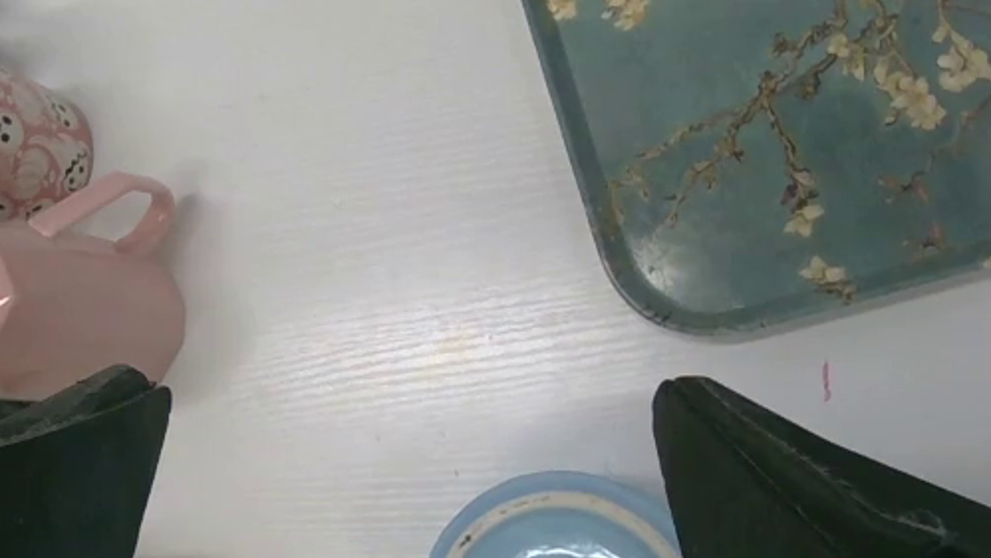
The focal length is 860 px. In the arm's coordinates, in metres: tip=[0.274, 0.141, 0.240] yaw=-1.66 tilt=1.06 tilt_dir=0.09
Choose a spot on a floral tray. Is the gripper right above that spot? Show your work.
Floral tray: at (898, 16)
Spot straight below the gripper: (572, 409)
Gap right in the image ≈ 0.137 m
Gap up in the image ≈ 0.160 m
Image right, in the arm's axes = (cos(yaw), sin(yaw)) = (cos(-1.66), sin(-1.66)) = (-0.089, -0.996)
Image up, in the arm's axes = (-sin(yaw), cos(yaw)) = (0.996, -0.089)
Move = gap right × image right + gap up × image up = 0.137 × (-0.089, -0.996) + 0.160 × (0.996, -0.089) = (0.147, -0.151) m
Target = tip + move = (0.274, 0.141) + (0.147, -0.151) = (0.421, -0.010) m
Length of the move = √(0.147² + (-0.151)²) = 0.211 m
Lined up (within 0.02 m)? 0.211 ≥ 0.02, so no
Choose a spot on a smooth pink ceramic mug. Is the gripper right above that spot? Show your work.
Smooth pink ceramic mug: at (38, 304)
Spot straight below the gripper: (572, 409)
Gap right in the image ≈ -0.199 m
Gap up in the image ≈ 0.039 m
Image right, in the arm's axes = (cos(yaw), sin(yaw)) = (cos(-1.66), sin(-1.66)) = (-0.089, -0.996)
Image up, in the arm's axes = (-sin(yaw), cos(yaw)) = (0.996, -0.089)
Move = gap right × image right + gap up × image up = -0.199 × (-0.089, -0.996) + 0.039 × (0.996, -0.089) = (0.057, 0.195) m
Target = tip + move = (0.274, 0.141) + (0.057, 0.195) = (0.331, 0.336) m
Length of the move = √(0.057² + 0.195²) = 0.203 m
Lined up (within 0.02 m)? 0.203 ≥ 0.02, so no
